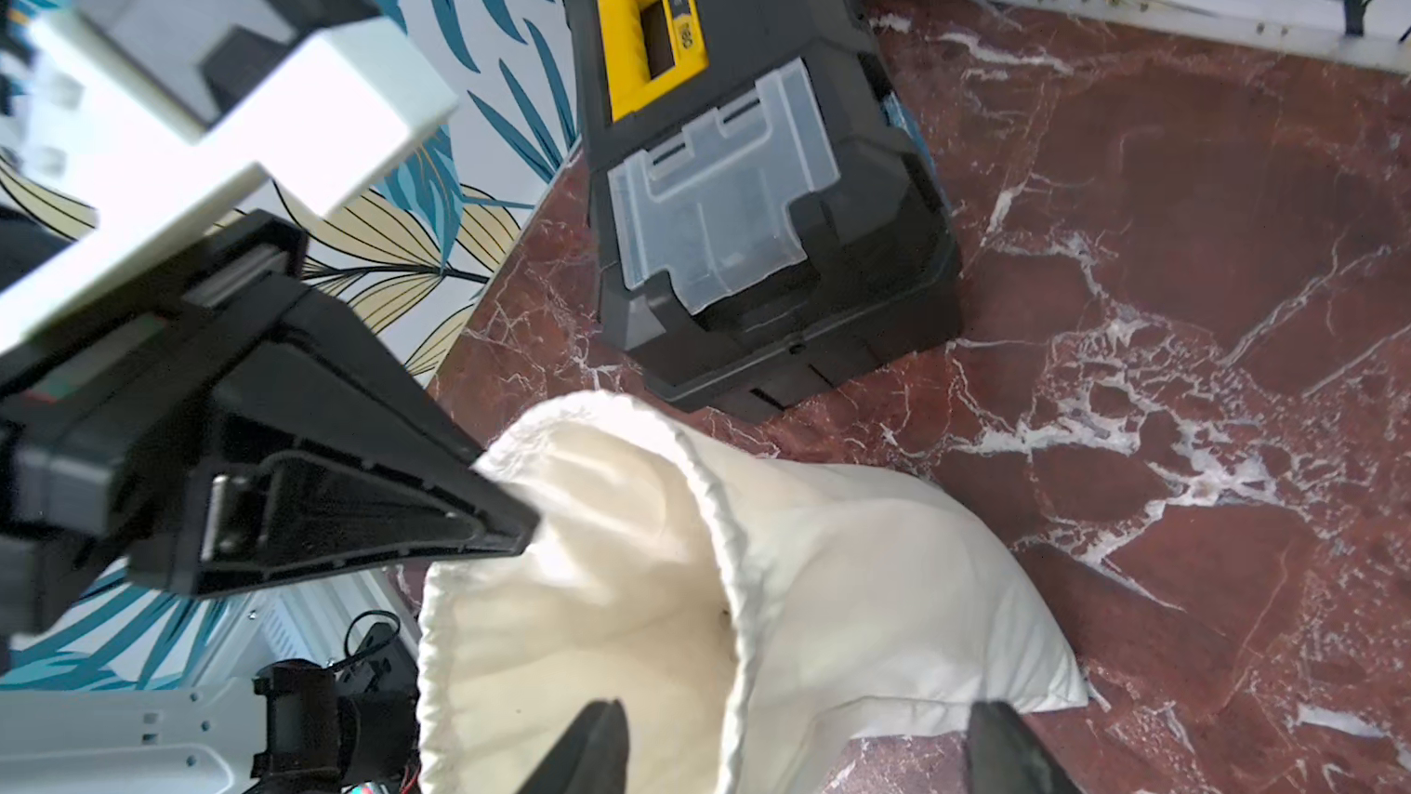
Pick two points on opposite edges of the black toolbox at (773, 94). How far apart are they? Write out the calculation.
Physical size ≈ 18.3 cm
Endpoints: (588, 171), (877, 52)
Apparent size = √((877 - 588)² + (171 - 52)²) = 313 px
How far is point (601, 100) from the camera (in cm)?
40.7
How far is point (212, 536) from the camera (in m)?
0.149
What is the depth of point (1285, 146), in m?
0.399
